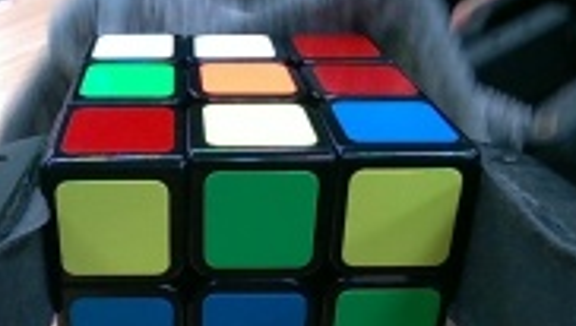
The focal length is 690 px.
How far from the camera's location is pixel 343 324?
0.098 m

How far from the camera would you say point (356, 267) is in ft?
0.309

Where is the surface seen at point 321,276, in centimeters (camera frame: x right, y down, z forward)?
(0.4, 1.5, 9.4)

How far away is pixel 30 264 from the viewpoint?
0.080 m

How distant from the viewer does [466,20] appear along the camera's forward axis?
21.8 centimetres

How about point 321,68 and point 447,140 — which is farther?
point 321,68

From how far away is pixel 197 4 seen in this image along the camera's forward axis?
0.161 metres

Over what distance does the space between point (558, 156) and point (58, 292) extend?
116 mm

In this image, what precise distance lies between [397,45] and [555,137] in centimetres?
4.0

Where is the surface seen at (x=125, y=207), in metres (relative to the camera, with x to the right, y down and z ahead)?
(-0.022, 0.006, 0.089)

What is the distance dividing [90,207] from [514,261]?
0.171 feet

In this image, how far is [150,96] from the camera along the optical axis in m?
0.105

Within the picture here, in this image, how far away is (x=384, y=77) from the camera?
0.117 meters

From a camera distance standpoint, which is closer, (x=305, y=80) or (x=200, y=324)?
(x=200, y=324)

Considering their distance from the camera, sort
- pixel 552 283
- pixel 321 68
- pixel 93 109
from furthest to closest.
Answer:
1. pixel 321 68
2. pixel 93 109
3. pixel 552 283

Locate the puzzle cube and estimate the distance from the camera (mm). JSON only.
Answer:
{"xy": [254, 257], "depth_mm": 92}

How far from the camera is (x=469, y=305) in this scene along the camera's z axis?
9.6 centimetres
